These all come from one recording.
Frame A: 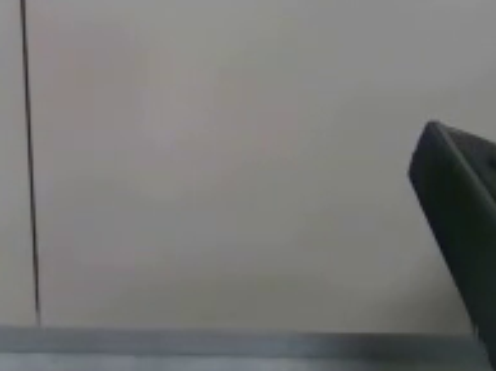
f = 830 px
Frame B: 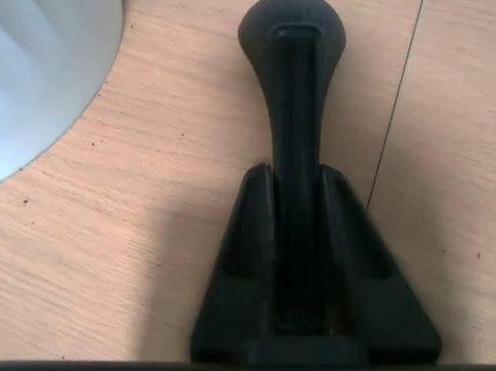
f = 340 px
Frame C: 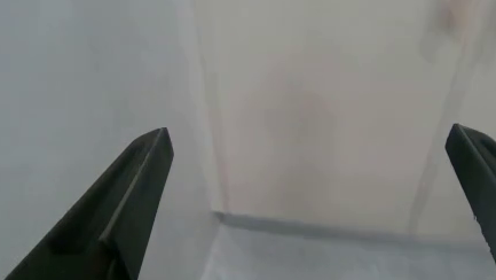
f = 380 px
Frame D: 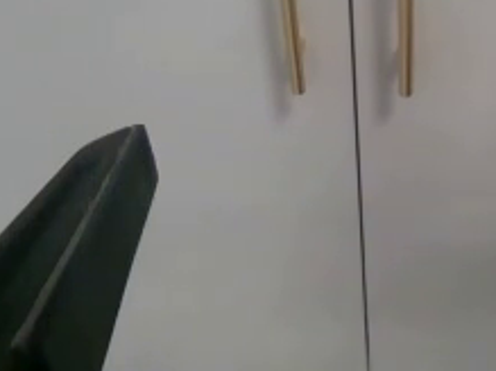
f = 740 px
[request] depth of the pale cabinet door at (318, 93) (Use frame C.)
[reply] around 60.8cm
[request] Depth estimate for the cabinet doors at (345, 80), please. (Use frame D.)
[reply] around 56.4cm
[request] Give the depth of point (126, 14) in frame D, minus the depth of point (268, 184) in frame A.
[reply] -8.9cm
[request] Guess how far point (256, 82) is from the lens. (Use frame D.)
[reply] around 58.0cm
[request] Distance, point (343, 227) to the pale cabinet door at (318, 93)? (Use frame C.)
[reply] around 32.2cm
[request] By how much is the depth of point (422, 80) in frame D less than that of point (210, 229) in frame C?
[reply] 27.2cm
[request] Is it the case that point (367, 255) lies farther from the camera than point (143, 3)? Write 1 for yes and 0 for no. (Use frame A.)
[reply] 1
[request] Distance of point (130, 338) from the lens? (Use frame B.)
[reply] around 14.2cm
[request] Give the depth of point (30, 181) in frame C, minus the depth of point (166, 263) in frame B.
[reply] 20.2cm
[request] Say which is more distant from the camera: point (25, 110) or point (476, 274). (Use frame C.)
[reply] point (476, 274)
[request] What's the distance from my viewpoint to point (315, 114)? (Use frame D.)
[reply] around 59.1cm
